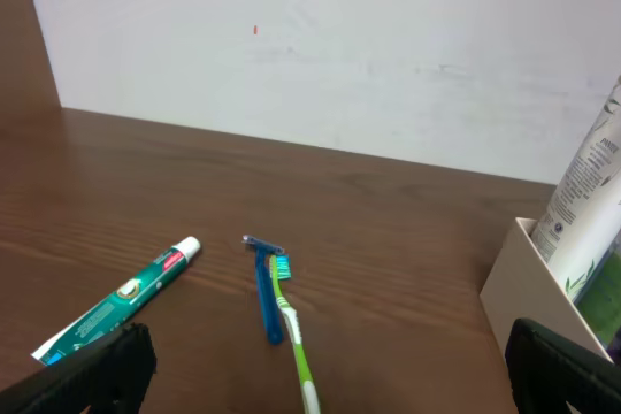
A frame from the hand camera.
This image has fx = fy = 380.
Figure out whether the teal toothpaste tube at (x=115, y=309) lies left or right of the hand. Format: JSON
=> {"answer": "left"}
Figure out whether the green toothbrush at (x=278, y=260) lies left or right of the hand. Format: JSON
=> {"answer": "left"}
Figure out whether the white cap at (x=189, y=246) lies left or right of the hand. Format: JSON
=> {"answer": "left"}
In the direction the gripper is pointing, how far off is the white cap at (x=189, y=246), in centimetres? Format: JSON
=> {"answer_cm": 22.3}
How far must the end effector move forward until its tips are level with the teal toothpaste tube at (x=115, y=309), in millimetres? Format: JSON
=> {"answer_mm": 148}
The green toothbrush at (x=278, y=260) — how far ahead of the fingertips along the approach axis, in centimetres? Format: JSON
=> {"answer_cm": 22.9}
